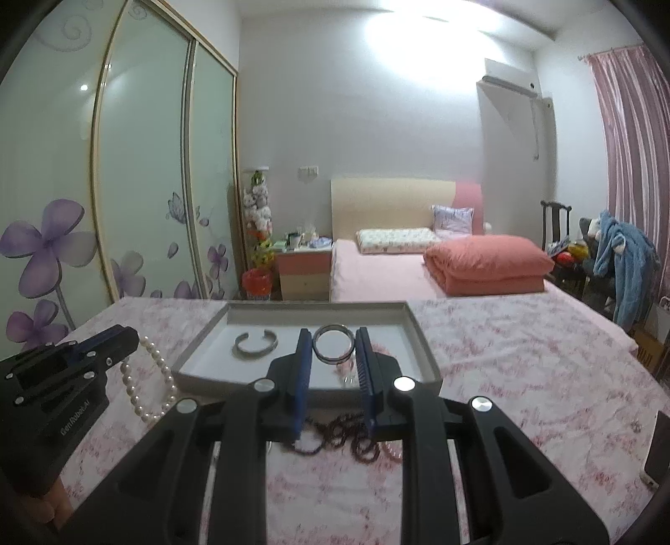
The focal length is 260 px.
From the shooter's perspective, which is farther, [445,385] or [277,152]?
[277,152]

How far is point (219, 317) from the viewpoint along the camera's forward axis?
41.5cm

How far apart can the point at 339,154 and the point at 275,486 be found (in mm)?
2352

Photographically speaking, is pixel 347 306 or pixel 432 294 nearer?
pixel 347 306

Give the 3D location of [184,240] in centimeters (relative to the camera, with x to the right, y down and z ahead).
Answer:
(-95.8, -21.4, 144.5)

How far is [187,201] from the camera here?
4.699ft

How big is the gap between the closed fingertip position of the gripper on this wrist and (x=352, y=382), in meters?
0.19

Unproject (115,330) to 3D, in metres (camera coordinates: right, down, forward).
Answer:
(-0.154, 0.040, 0.129)

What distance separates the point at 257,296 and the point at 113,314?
1.64 metres

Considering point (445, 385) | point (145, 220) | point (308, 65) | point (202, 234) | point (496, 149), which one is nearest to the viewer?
point (445, 385)

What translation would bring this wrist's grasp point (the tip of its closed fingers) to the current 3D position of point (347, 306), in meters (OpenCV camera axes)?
(0.023, 0.020, 0.311)

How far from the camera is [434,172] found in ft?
7.10

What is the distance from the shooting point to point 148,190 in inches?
41.56

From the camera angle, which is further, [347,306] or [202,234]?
[202,234]

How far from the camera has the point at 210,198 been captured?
1.73 metres

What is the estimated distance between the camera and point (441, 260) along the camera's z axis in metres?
1.36

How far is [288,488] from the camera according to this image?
0.16m

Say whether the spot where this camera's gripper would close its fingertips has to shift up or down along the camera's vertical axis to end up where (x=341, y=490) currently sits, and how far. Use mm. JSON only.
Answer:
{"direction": "down", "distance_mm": 146}

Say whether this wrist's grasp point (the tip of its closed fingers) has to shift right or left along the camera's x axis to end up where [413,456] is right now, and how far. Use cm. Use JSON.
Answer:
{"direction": "right", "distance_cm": 1.8}

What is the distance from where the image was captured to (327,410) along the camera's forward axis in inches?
10.04

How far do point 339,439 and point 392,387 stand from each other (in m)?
0.19

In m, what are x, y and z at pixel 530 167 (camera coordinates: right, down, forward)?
(2.194, -1.183, 2.071)

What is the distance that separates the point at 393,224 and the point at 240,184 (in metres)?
1.44

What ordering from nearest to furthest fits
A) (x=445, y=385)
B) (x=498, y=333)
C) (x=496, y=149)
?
(x=445, y=385) → (x=498, y=333) → (x=496, y=149)

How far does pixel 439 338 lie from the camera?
37.8 cm

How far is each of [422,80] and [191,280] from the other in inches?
104.85

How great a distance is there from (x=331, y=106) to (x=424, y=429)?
2.50 meters
